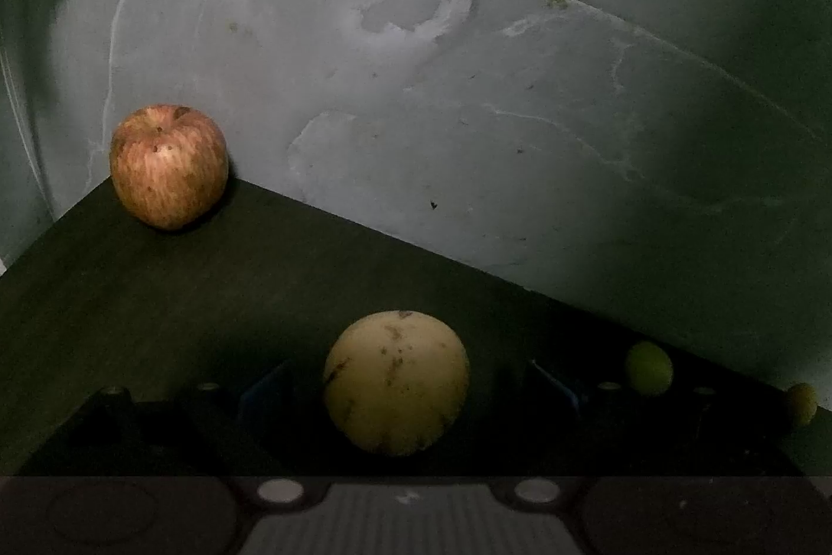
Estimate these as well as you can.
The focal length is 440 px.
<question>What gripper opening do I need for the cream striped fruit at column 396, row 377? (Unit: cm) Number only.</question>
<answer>4.7</answer>
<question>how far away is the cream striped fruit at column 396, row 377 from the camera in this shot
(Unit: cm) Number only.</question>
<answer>12.7</answer>
